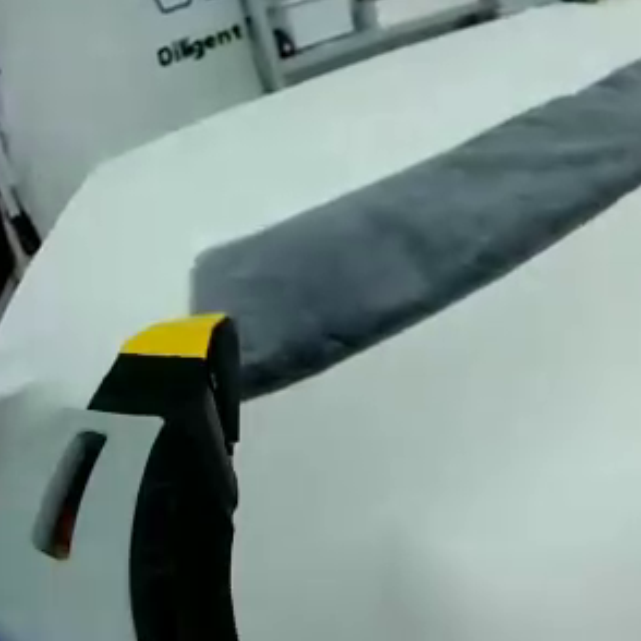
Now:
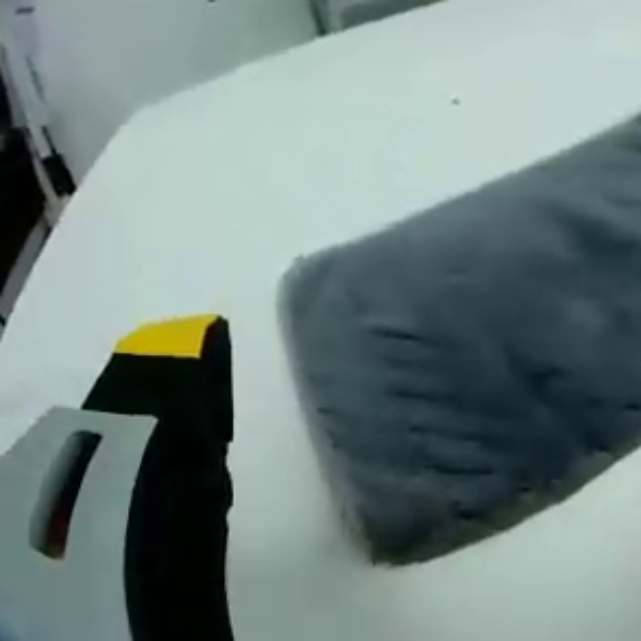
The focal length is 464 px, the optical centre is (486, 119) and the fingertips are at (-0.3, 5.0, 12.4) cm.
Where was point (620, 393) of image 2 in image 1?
[376, 330]
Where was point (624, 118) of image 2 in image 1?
[457, 143]
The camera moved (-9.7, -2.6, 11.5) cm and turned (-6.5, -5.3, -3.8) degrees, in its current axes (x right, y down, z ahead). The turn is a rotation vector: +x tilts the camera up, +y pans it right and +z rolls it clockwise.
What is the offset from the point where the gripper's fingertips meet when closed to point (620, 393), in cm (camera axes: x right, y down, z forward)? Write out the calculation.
Match in image 1: (376, 330)
Lens distortion: too large to triangulate
Depth ≈ 14.5 cm
Right of the camera ≈ 4.9 cm
Down from the camera ≈ 10.1 cm
From the fingertips = (right, down, depth) − fingertips = (4.9, 10.1, 14.5) − (-0.3, 5.0, 12.4) = (5.2, 5.1, 2.1) cm
Between the fingers? no
